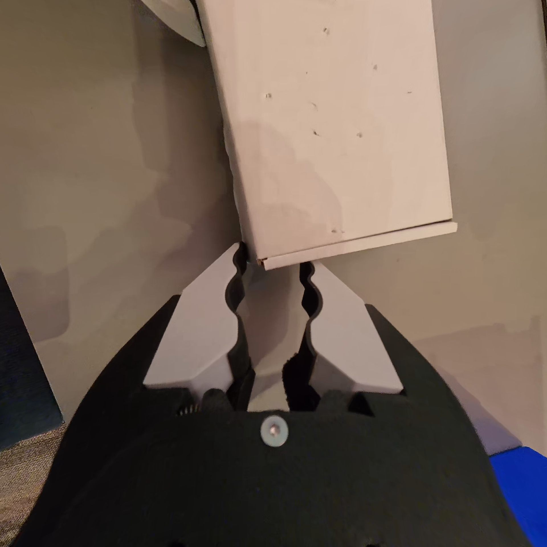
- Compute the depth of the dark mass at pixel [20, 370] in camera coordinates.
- 16.2 centimeters.
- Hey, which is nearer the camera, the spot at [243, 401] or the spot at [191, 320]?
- The spot at [191, 320].
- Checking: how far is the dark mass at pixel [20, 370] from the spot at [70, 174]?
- 14.2 centimeters.
